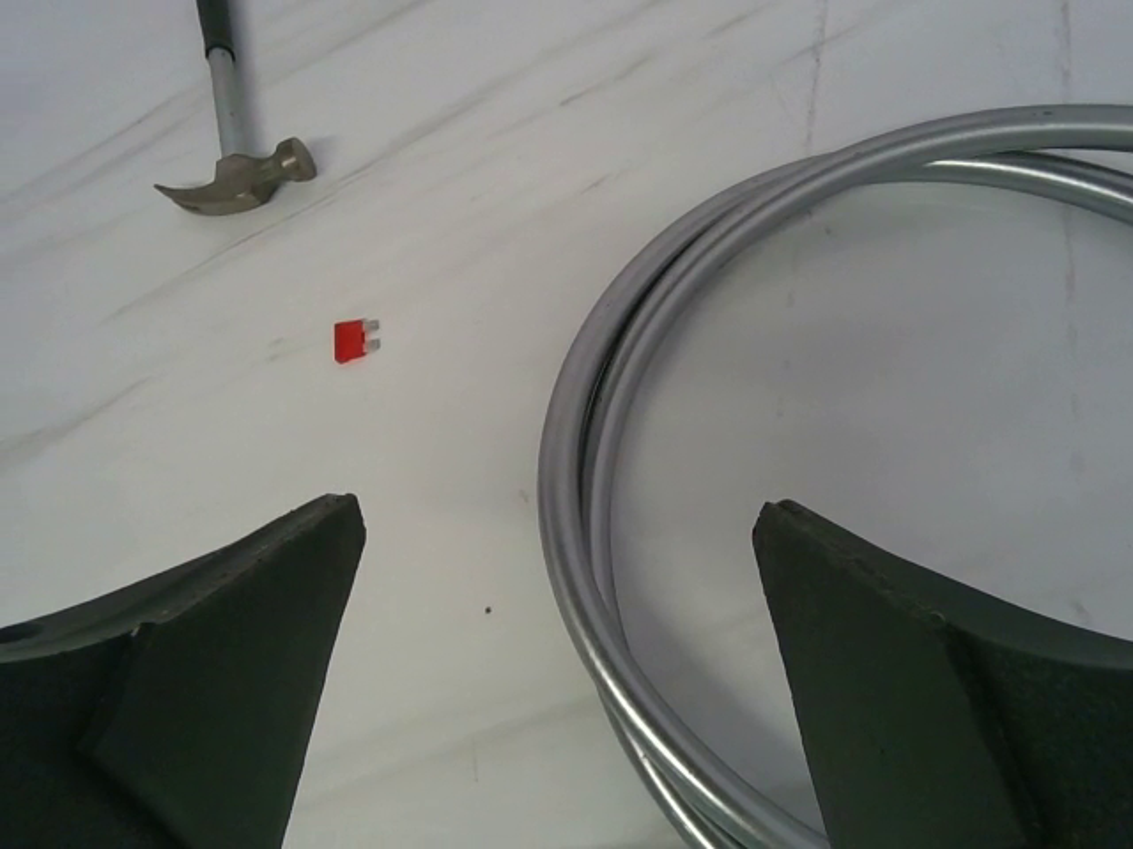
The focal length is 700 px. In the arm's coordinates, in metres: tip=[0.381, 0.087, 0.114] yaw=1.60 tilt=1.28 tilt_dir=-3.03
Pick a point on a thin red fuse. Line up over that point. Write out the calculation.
Thin red fuse: pixel (356, 336)
Spot straight below the gripper: (629, 591)
Error right in the image ≈ -0.117 m
Error up in the image ≈ 0.114 m
Image right, in the arm's axes = (cos(yaw), sin(yaw)) = (cos(1.60), sin(1.60)) = (-0.029, 1.000)
Image up, in the arm's axes = (-sin(yaw), cos(yaw)) = (-1.000, -0.029)
Move = error right × image right + error up × image up = -0.117 × (-0.029, 1.000) + 0.114 × (-1.000, -0.029) = (-0.111, -0.120) m
Goal = tip + move = (0.381, 0.087) + (-0.111, -0.120) = (0.270, -0.033) m
Distance to move = √((-0.111)² + (-0.120)²) = 0.163 m
Lined up already (within 0.02 m)? 0.163 ≥ 0.02, so no
